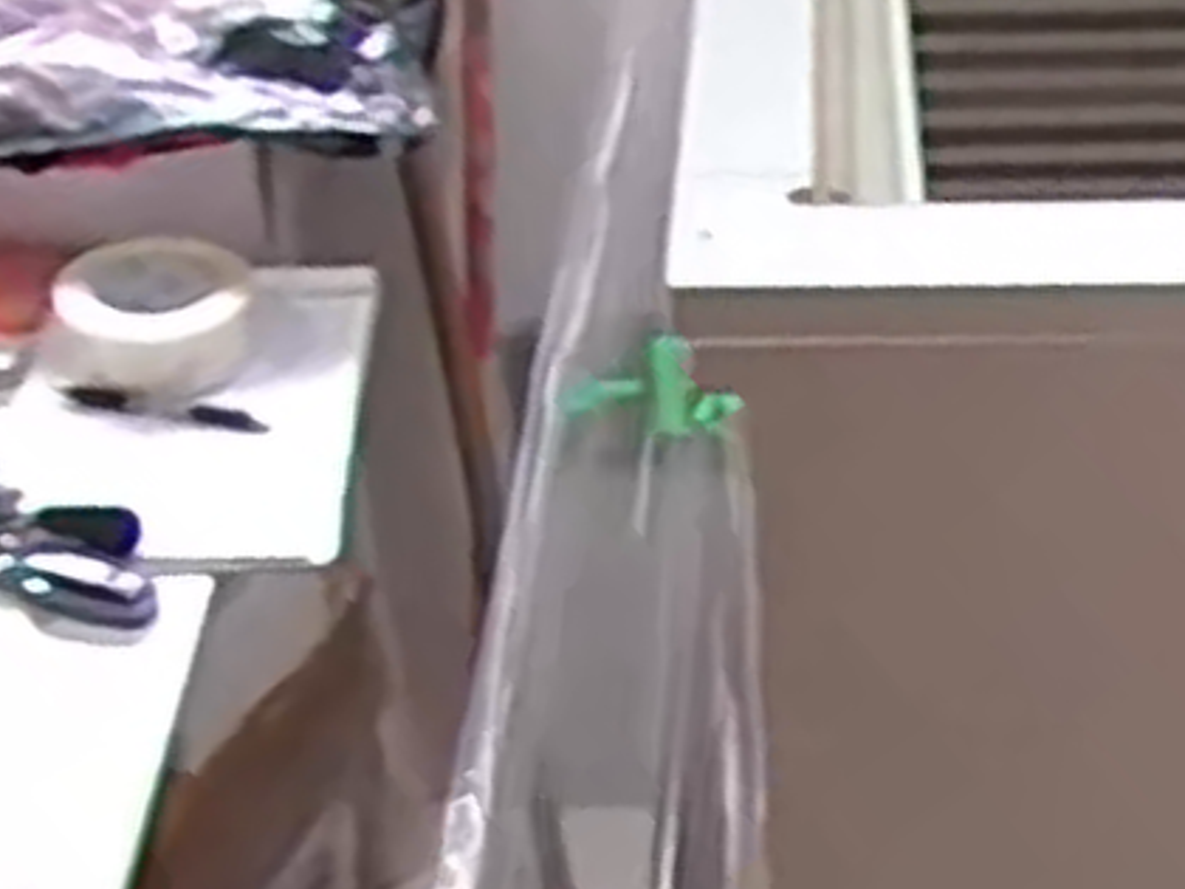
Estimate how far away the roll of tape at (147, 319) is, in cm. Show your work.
Edges: (45, 320), (250, 320)
Real size ≈ 13.9 cm
Apparent size = 250 − 45 = 205 px
Focal length ≈ 2060 px
Depth = focal length × real size / apparent size = 2060 × 13.9 / 205 = 139.7 cm
